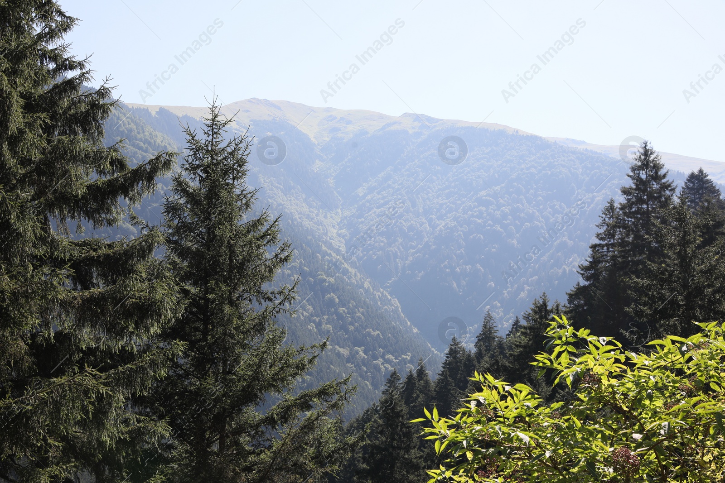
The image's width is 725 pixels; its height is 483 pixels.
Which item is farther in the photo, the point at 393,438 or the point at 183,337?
the point at 393,438

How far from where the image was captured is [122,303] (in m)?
5.48

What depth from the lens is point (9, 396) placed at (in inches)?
180

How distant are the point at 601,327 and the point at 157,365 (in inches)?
1189

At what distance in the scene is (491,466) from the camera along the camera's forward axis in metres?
2.99

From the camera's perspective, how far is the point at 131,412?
5.95 meters

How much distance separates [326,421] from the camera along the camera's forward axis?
8172 mm

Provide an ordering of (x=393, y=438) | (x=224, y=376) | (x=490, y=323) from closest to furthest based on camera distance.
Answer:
(x=224, y=376), (x=393, y=438), (x=490, y=323)

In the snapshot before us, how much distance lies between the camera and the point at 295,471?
25.4ft

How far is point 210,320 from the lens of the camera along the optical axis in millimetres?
8148

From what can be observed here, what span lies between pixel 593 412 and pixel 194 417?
7142mm

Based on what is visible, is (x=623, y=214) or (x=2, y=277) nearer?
(x=2, y=277)

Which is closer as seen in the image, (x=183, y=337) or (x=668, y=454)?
(x=668, y=454)

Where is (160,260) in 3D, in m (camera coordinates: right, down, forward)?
(-3.63, 0.34, 7.09)

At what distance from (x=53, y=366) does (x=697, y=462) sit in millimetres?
7460

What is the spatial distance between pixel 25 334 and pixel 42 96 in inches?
153

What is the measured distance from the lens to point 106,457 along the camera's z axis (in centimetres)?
633

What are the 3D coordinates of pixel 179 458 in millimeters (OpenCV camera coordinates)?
(-3478, 4119, 7504)

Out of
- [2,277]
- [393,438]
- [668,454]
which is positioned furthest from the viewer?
[393,438]

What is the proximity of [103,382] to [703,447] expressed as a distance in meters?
6.28

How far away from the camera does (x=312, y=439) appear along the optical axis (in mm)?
7922

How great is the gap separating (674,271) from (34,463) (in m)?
20.6

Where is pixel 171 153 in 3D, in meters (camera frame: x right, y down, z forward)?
(-3.52, -1.63, 7.28)
